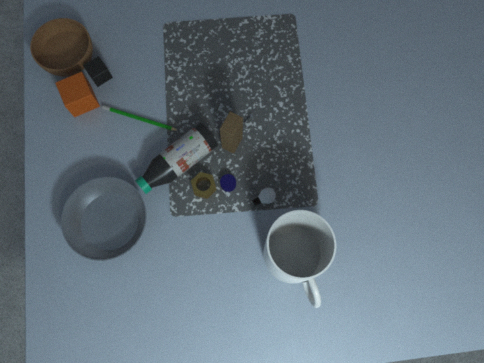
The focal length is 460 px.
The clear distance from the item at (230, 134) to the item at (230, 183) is 4 cm.
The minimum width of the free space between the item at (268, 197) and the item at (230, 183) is 4 cm.
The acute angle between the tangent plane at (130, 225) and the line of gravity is 90 degrees.
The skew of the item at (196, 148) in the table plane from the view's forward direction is 50 degrees.
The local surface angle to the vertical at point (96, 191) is 37 degrees.
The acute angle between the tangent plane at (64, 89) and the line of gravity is 90 degrees.
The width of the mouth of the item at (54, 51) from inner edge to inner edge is 10 cm.
